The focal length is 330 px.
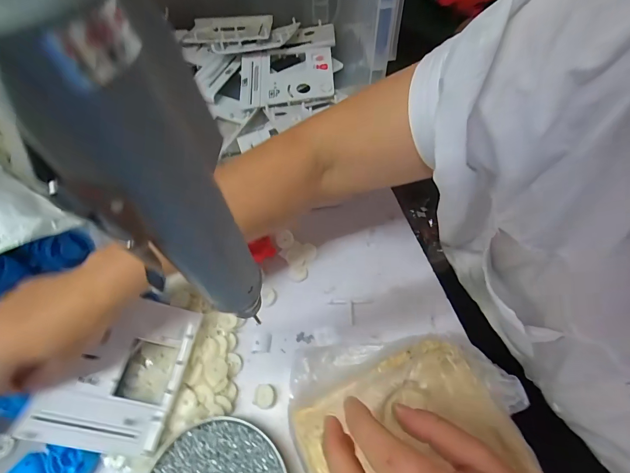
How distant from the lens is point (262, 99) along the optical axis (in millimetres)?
495

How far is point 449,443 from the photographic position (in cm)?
19.9

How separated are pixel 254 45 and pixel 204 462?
574 mm

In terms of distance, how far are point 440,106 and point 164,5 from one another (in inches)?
24.09

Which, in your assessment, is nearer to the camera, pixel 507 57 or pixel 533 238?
pixel 507 57

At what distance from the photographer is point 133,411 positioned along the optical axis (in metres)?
0.328

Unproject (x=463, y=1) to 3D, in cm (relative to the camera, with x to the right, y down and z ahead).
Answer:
(24.9, -39.5, 56.0)

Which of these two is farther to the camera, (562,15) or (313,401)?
(313,401)

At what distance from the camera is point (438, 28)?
692 mm

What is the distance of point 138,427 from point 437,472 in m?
0.290

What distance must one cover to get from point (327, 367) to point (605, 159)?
0.956 feet

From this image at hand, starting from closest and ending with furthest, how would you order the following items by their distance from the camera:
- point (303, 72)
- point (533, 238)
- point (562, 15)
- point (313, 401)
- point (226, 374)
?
point (562, 15) < point (533, 238) < point (313, 401) < point (226, 374) < point (303, 72)

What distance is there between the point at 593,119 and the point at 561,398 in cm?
24.6

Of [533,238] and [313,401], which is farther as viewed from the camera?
[313,401]

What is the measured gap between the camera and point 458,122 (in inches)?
8.56

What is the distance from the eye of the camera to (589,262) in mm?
239

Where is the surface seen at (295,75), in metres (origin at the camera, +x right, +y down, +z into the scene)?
(-0.029, -0.247, 0.512)

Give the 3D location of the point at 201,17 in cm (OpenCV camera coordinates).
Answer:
(-21.1, -40.6, 61.7)

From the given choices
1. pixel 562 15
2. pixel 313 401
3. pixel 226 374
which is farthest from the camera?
pixel 226 374

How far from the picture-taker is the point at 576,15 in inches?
6.97

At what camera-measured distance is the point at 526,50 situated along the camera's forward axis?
0.191 meters

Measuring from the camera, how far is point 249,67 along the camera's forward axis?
52.9 centimetres

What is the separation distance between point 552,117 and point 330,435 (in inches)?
9.42
